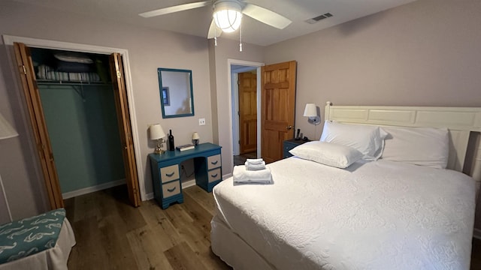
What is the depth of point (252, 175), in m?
1.648
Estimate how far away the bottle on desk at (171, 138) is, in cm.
285.5
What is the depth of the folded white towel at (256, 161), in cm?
182.9
